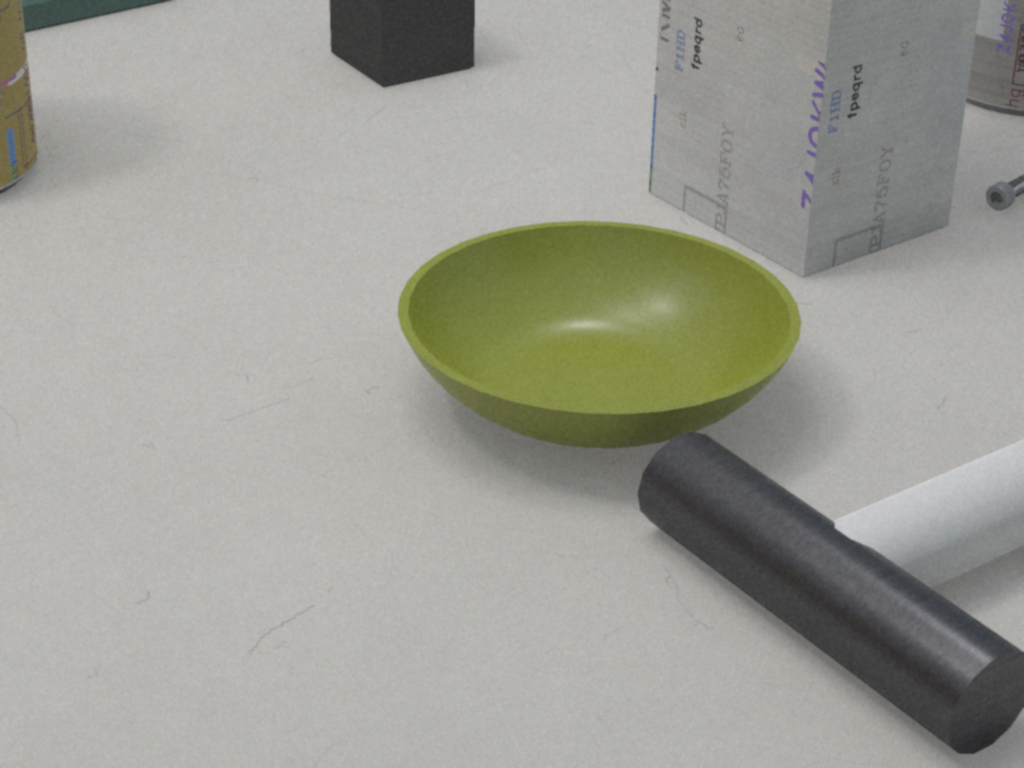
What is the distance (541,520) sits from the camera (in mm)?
533

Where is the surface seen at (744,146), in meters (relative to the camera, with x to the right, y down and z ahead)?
(0.076, -0.077, 0.658)

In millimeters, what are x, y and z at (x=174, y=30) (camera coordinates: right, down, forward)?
(-139, -146, 835)

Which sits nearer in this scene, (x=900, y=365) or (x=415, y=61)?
(x=900, y=365)

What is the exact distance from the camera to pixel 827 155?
63.5 cm

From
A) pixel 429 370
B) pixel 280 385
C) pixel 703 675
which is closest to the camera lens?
pixel 703 675

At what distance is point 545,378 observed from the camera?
588 millimetres

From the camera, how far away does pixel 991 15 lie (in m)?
0.757

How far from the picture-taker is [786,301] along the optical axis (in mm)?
580

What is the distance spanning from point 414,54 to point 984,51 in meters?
0.217

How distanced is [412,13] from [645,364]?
239 mm

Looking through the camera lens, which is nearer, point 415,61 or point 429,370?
point 429,370

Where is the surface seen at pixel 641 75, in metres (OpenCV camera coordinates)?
(0.051, -0.122, 0.802)

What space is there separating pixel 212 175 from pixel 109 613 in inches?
10.03

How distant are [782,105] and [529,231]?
92mm

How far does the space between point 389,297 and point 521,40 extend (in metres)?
0.230

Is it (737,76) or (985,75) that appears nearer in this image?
(737,76)

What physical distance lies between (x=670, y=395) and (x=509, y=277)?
67 millimetres

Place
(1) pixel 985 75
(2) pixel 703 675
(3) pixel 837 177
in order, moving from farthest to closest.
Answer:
(1) pixel 985 75 → (3) pixel 837 177 → (2) pixel 703 675

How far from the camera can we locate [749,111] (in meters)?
0.651

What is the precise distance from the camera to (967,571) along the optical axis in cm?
51.0

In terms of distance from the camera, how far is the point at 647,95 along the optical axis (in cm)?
78.5

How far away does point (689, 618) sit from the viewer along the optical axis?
497 millimetres
